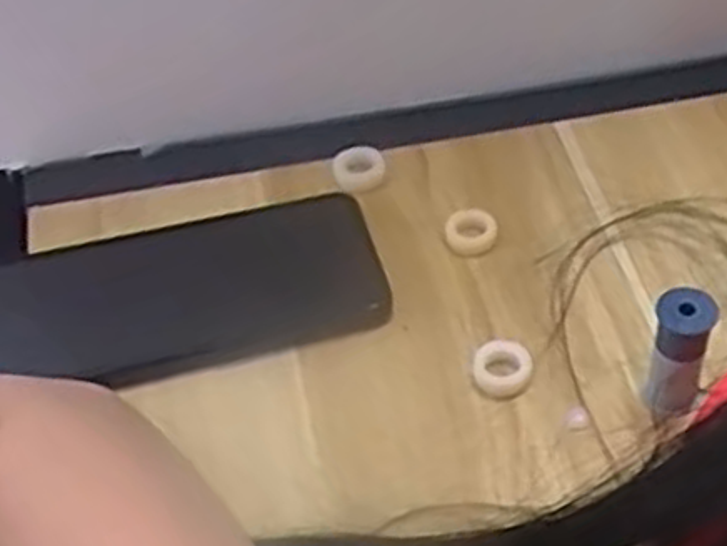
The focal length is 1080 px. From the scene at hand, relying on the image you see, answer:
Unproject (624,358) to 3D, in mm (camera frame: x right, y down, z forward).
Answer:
(106, 34, 427)

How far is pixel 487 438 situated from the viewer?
405mm

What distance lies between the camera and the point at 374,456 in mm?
403

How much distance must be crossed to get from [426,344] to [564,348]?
0.185 ft

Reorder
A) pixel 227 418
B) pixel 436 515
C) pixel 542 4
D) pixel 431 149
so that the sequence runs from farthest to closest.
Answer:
pixel 431 149 → pixel 542 4 → pixel 227 418 → pixel 436 515

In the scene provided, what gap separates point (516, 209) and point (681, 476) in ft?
0.69

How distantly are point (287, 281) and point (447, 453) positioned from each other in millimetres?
129

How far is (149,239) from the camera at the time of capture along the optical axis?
491mm

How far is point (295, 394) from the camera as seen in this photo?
42.9cm

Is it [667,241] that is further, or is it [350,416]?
[667,241]

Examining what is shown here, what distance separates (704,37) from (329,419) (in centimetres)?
28.6

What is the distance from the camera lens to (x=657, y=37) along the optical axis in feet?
1.75

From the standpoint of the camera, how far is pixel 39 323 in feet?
1.62

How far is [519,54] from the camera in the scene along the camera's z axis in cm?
51.0

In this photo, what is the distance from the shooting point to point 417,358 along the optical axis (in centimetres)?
43.4

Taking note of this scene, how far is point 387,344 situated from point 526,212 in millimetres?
93

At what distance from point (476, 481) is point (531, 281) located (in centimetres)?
10.0

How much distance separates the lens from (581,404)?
0.41 meters

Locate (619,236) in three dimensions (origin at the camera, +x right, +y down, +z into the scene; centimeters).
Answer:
(11.4, -1.7, 47.2)

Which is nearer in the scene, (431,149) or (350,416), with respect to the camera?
(350,416)

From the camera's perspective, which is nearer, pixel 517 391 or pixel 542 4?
pixel 517 391

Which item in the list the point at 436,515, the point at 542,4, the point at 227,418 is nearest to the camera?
the point at 436,515

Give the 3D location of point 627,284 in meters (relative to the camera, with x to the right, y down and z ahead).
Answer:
(0.114, 0.004, 0.456)
